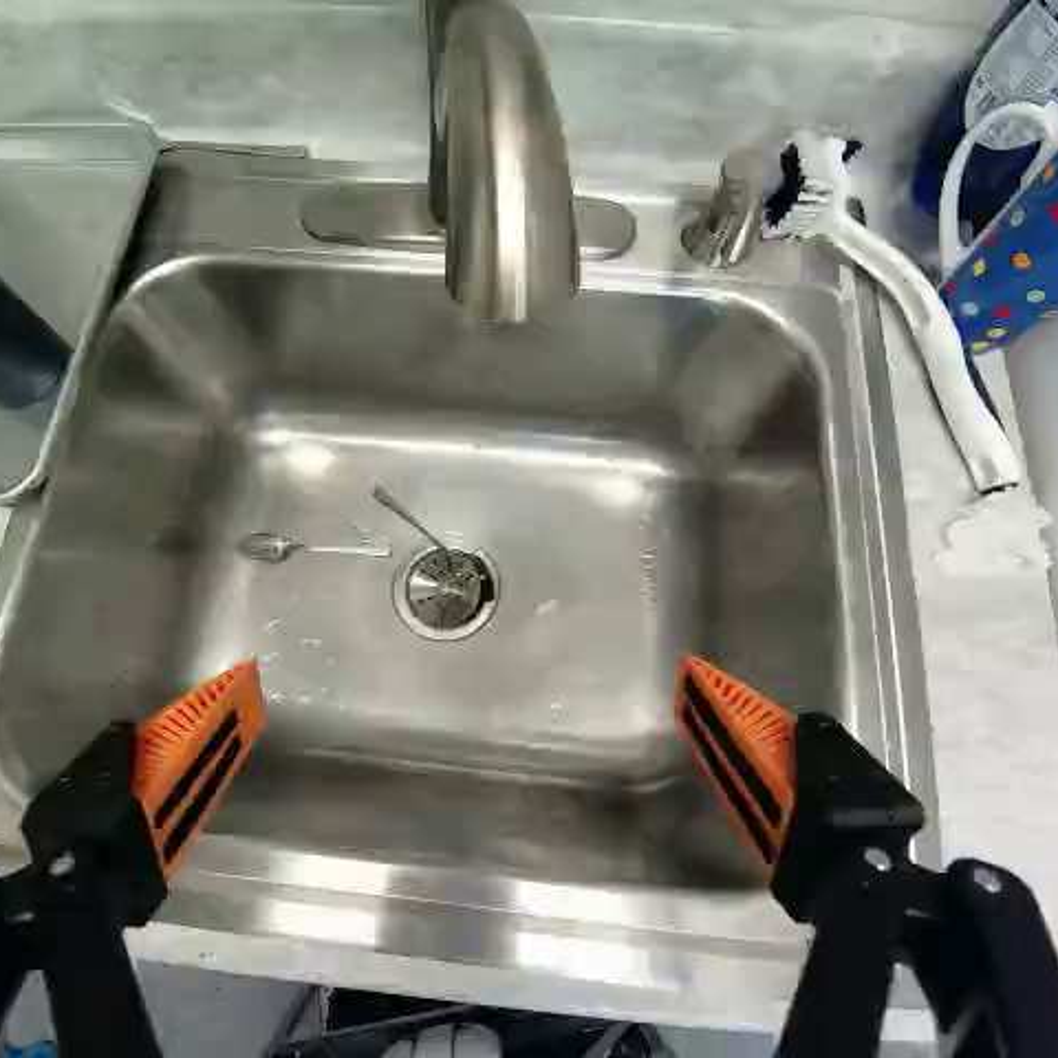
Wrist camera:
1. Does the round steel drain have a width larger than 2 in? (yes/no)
yes
